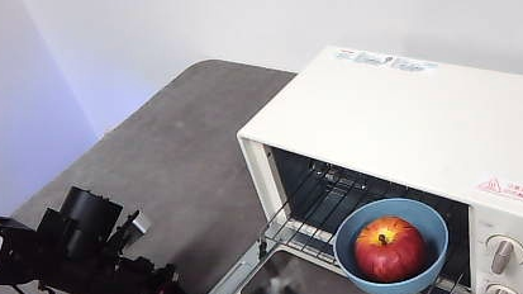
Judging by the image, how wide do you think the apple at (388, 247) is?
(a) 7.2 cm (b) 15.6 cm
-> (a)
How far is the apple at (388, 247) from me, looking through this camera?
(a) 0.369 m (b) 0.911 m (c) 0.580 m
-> (c)
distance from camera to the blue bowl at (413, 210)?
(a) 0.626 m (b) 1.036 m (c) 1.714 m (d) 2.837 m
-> (a)
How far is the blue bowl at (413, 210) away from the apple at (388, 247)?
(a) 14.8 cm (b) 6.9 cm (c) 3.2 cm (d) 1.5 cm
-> (b)
